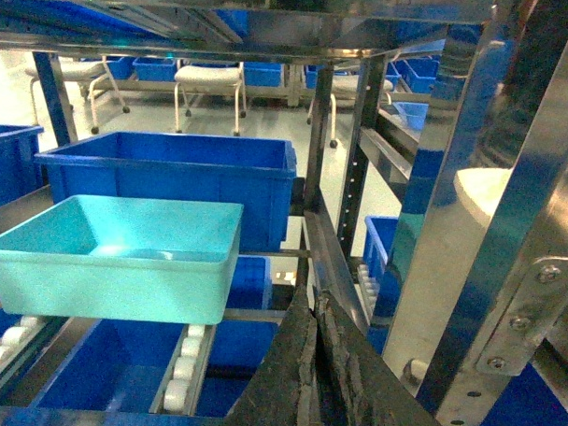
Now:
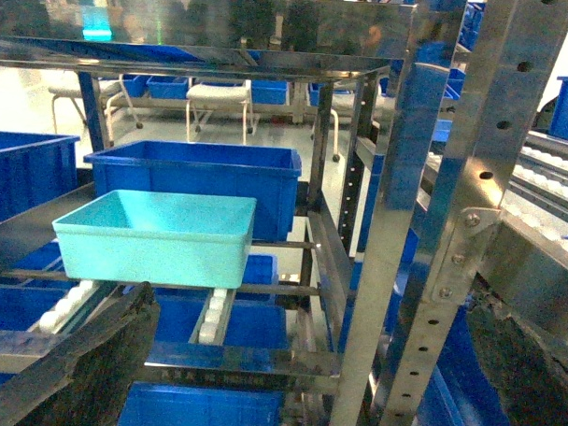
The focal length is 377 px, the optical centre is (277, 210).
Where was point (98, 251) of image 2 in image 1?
[41, 282]
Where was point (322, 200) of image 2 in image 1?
[320, 199]
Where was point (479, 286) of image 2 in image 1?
[544, 355]
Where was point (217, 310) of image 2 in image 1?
[190, 358]
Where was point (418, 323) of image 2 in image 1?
[452, 395]
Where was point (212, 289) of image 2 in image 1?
[186, 325]
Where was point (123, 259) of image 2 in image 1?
[73, 291]
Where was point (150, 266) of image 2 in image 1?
[108, 300]
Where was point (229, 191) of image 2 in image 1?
[211, 196]
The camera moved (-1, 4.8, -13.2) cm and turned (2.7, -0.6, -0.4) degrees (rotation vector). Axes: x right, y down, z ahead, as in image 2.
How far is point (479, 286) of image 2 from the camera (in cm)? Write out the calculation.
In image 1: (544, 355)
Lens distortion: small
Corrected for the turn = (544, 355) rotated by (-2.7, 0.6, 0.4) degrees = (554, 379)
Disparity in y = 379 - 286 = 93 px
Pixels from centre = 379 - 210 = 169 px
Depth = (focal length * move down - pixels from centre * move ahead) / disparity = (377 * 4.8 - 169 * (-13.2)) / 93 = (1809.6 - (-2230.8)) / 93 = 4040.4 / 93 = 43.4 cm
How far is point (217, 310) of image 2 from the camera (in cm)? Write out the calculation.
In image 1: (190, 358)
Lens distortion: small
Corrected for the turn = (190, 358) rotated by (-2.7, 0.6, 0.4) degrees = (191, 378)
Disparity in y = 378 - 310 = 68 px
Pixels from centre = 378 - 210 = 168 px
Depth = (focal length * move down - pixels from centre * move ahead) / disparity = (377 * 4.8 - 168 * (-13.2)) / 68 = (1809.6 - (-2217.6)) / 68 = 4027.2 / 68 = 59.2 cm
